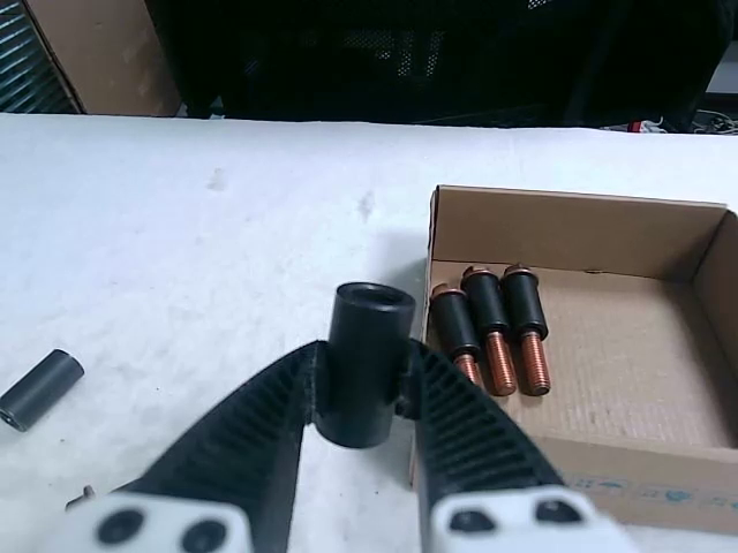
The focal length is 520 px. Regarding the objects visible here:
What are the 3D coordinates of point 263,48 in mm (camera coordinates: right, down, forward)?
(-128, -245, 559)

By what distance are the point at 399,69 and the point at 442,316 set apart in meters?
0.404

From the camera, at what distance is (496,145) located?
1.338 ft

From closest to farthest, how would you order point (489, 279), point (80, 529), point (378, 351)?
1. point (80, 529)
2. point (378, 351)
3. point (489, 279)

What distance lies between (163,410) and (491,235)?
7.30 inches

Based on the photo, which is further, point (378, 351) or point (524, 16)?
point (524, 16)

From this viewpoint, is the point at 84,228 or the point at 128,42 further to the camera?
the point at 128,42

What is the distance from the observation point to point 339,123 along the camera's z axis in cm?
43.6

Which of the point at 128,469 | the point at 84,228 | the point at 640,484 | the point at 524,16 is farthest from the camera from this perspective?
the point at 524,16

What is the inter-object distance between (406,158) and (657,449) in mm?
280

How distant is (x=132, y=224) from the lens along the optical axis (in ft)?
1.090

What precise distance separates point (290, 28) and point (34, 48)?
1.776 ft

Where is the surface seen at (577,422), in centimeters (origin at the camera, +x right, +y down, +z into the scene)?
(8.4, 6.3, 22.6)

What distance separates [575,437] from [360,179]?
0.252 metres

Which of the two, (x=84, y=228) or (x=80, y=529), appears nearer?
(x=80, y=529)

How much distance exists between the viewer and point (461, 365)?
0.230 metres

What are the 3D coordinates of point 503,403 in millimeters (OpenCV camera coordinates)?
(53, 56, 231)

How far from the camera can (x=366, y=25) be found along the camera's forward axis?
0.540m

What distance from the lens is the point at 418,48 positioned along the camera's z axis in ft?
1.821

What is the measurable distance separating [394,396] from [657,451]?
0.091 m

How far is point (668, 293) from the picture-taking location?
0.934 ft

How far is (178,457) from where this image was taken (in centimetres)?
8.9

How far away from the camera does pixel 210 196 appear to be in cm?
35.5
